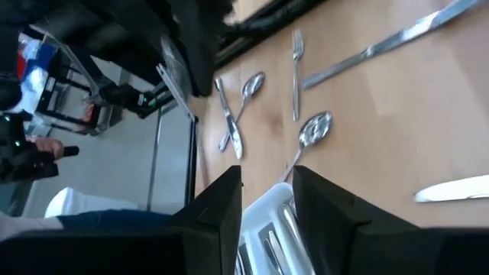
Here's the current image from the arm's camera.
With the gripper as reference, the knife at pixel x=467, y=188 sits to the right.
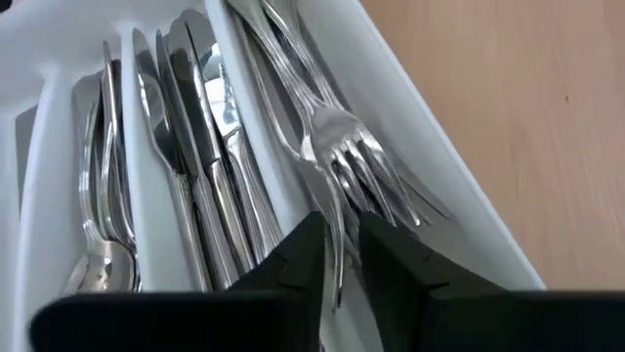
With the gripper as reference, the silverware at pixel x=266, y=235 sits to the left.
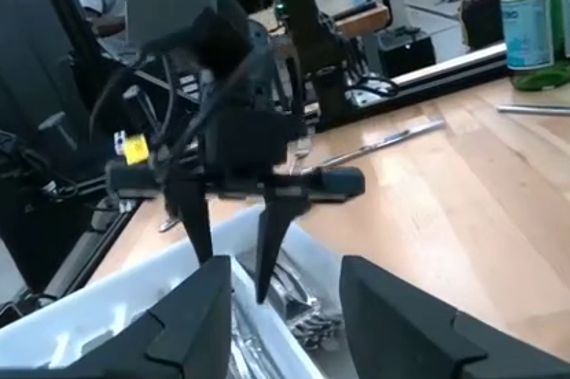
With the gripper as reference, the white divided tray at pixel x=48, y=339 sits to the left.
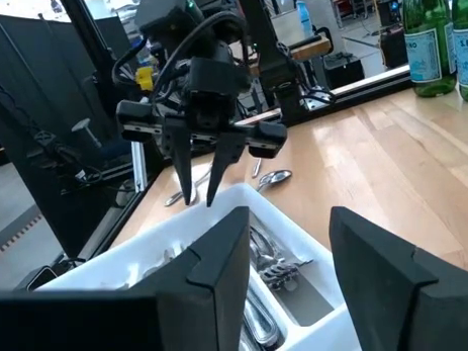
With the gripper as reference, the white plastic divided tray at pixel x=326, y=334 sits to the right.
